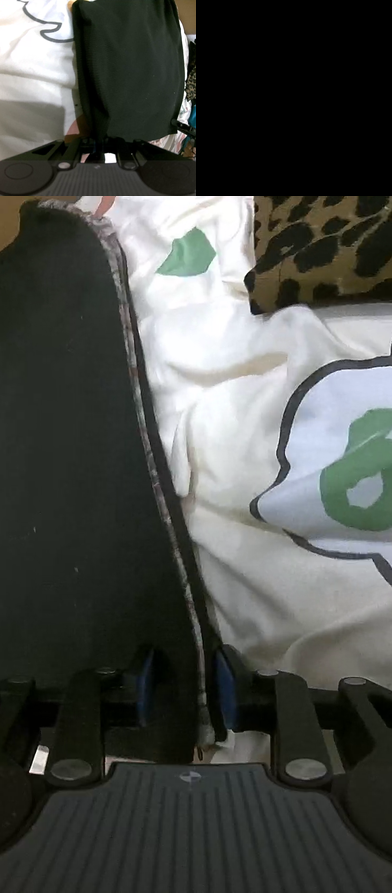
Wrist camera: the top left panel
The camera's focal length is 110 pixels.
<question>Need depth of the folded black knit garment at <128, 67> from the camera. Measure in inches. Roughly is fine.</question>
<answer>roughly 5 in</answer>
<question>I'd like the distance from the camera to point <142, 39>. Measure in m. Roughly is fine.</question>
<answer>roughly 0.15 m</answer>
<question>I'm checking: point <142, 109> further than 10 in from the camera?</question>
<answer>no</answer>
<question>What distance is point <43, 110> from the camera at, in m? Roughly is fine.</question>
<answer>roughly 0.10 m</answer>
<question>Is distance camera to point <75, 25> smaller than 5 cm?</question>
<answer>no</answer>
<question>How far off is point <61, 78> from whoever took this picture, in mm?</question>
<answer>roughly 102 mm</answer>
